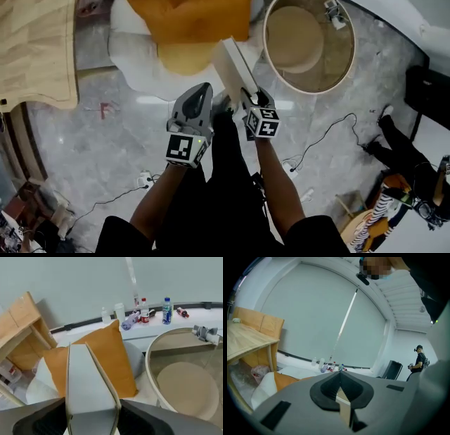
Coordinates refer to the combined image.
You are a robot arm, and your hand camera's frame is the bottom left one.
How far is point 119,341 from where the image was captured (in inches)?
17.30

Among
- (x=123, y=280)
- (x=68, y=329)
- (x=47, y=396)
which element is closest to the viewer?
(x=47, y=396)

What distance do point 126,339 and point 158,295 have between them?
1.616 feet

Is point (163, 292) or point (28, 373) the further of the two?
point (28, 373)

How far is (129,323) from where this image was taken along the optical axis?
0.819 metres

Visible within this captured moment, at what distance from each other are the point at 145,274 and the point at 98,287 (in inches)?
16.28

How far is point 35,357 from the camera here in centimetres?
111.4

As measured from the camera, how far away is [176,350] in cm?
64.1

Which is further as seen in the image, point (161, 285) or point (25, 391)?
point (25, 391)

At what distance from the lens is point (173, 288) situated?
0.750 metres

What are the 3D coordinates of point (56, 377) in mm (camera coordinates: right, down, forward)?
(-321, 185, 492)

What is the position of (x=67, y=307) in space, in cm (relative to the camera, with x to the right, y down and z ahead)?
(-45.4, -41.8, 90.9)

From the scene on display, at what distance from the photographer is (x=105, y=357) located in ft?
1.411

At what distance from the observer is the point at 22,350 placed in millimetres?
1054

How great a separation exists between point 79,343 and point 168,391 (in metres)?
0.598

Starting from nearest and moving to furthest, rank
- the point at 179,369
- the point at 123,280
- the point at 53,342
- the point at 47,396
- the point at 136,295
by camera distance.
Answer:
the point at 47,396 < the point at 179,369 < the point at 123,280 < the point at 136,295 < the point at 53,342

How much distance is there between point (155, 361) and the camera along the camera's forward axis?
2.091 ft

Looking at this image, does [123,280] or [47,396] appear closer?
[47,396]

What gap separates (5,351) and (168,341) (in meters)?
1.116

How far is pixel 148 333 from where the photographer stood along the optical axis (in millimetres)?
846

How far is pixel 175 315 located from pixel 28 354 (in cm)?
188.2

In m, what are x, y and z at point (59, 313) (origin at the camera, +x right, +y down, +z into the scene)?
(-0.569, -0.374, 0.950)

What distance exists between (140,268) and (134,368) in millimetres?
776
